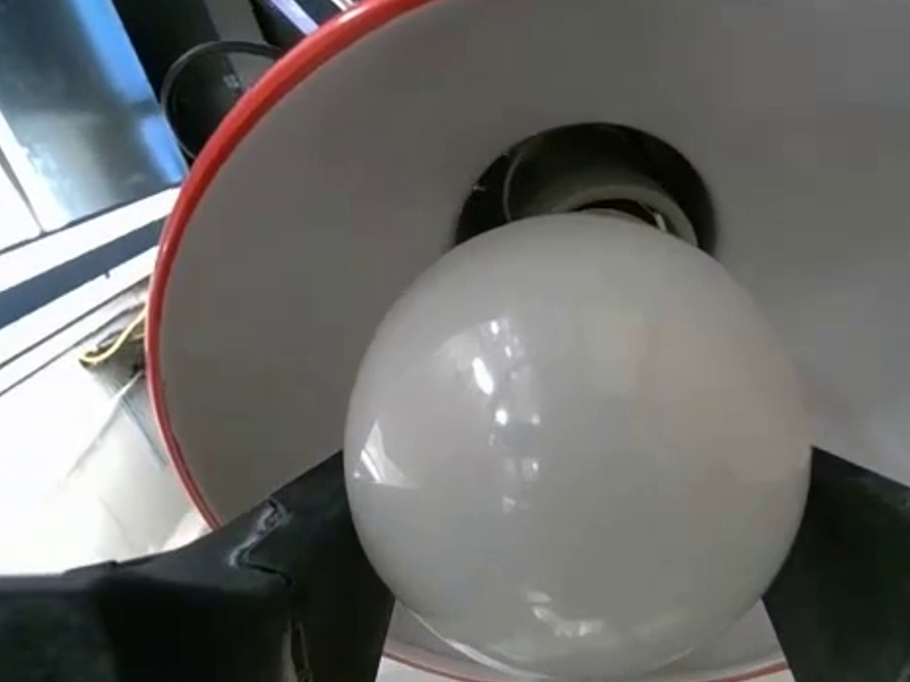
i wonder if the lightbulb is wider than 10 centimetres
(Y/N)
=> N
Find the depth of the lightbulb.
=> Somewhere near 6.5 centimetres.
